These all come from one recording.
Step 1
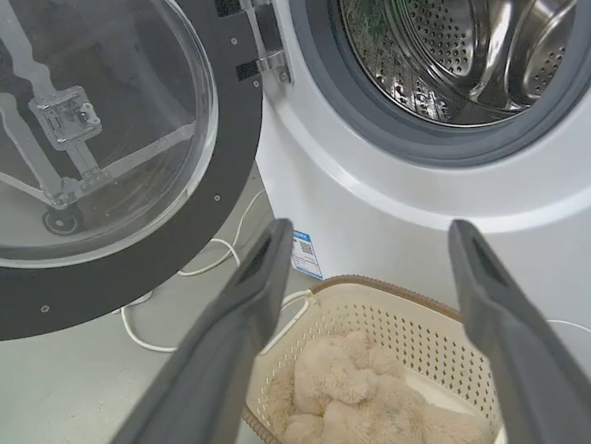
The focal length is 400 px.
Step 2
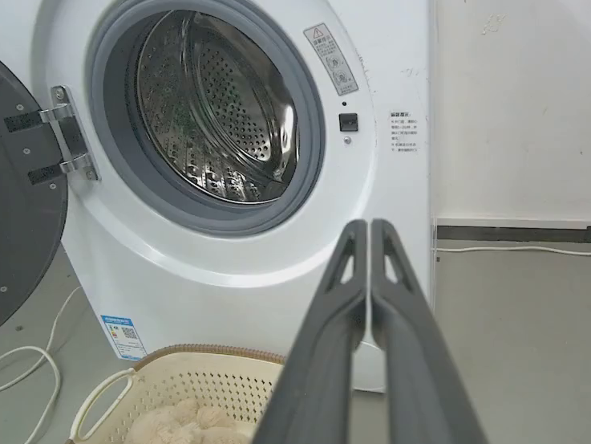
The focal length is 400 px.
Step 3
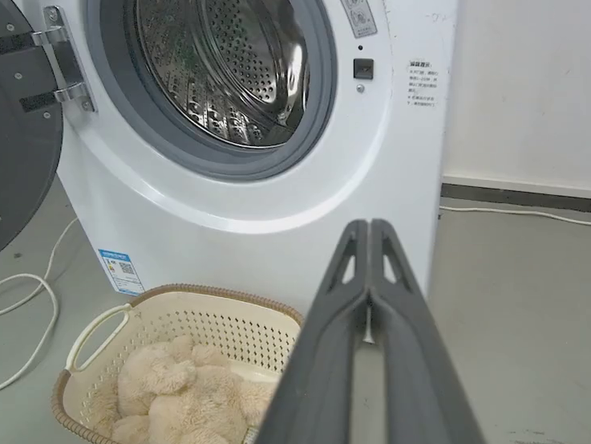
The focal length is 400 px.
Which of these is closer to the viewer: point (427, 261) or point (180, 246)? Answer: point (427, 261)
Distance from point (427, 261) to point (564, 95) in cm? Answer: 60.1
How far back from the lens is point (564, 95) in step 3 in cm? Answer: 78.8
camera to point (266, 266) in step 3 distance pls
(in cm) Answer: 64.4
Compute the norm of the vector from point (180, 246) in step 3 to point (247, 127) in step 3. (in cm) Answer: 23.6
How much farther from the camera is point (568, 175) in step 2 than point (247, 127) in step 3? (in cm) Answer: 27.5
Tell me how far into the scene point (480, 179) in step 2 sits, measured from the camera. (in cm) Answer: 94.7
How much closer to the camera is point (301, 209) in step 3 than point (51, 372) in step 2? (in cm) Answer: 33.4
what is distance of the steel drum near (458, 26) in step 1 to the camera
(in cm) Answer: 67.6
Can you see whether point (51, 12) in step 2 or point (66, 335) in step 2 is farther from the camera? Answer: point (66, 335) in step 2
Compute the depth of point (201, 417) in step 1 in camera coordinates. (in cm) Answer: 6.7
